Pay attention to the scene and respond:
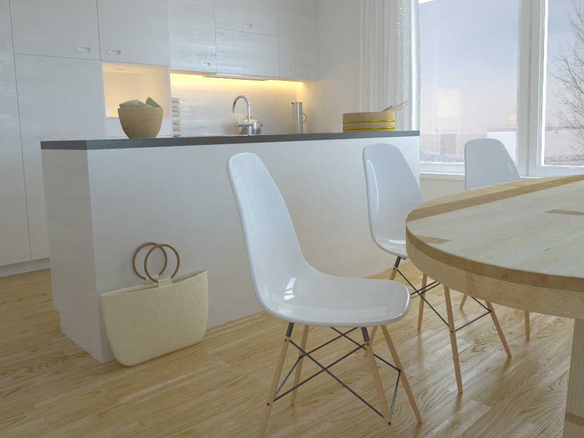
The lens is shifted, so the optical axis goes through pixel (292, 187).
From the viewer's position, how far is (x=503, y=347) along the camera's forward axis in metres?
2.21

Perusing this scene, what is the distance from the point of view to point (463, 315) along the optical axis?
8.53 ft

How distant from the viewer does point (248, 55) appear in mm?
5059

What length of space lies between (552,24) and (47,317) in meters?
4.11

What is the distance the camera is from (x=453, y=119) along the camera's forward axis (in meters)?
4.68

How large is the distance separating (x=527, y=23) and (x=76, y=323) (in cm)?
392

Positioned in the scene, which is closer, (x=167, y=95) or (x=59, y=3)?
(x=59, y=3)

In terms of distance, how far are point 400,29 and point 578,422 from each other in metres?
4.17

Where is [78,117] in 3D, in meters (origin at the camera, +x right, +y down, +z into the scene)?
(-1.60, -0.52, 3.78)

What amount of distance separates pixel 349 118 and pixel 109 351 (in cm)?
220

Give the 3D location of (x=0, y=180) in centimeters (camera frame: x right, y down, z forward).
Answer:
(-199, -5, 345)

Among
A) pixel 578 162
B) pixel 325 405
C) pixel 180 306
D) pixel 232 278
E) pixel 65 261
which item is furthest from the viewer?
pixel 578 162

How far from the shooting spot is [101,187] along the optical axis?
211 centimetres

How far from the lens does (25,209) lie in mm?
3569

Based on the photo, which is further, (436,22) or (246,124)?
(436,22)

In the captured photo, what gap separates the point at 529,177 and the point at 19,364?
12.4 ft

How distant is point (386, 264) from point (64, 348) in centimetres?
208

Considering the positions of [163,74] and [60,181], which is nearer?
[60,181]

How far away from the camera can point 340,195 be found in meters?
3.13

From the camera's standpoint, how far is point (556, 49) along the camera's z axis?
398cm

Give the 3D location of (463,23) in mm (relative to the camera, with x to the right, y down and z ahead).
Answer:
(1539, -1463, 4518)

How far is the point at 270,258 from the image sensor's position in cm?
154

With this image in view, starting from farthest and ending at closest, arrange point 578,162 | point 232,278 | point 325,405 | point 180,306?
point 578,162, point 232,278, point 180,306, point 325,405
